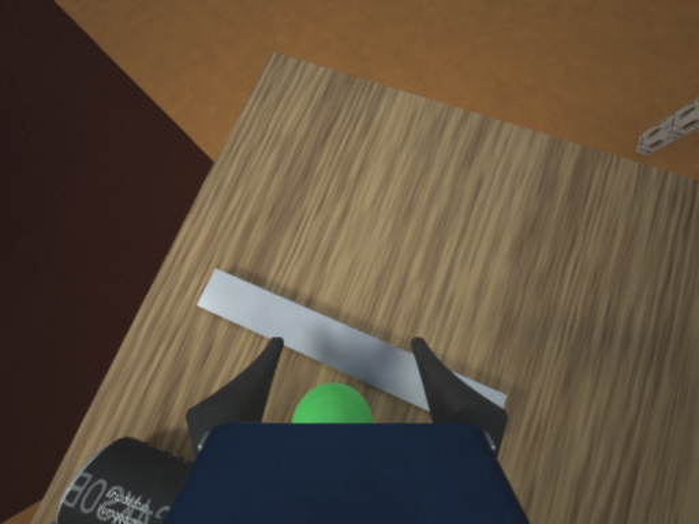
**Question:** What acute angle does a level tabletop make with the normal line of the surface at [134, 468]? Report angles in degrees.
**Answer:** 29

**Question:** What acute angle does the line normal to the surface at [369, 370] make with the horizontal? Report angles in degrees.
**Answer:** 90

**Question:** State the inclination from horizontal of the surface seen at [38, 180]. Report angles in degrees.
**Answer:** 90

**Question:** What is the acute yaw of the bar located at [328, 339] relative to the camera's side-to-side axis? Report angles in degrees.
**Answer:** 23

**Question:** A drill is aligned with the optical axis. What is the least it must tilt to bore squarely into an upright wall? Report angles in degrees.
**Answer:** 80

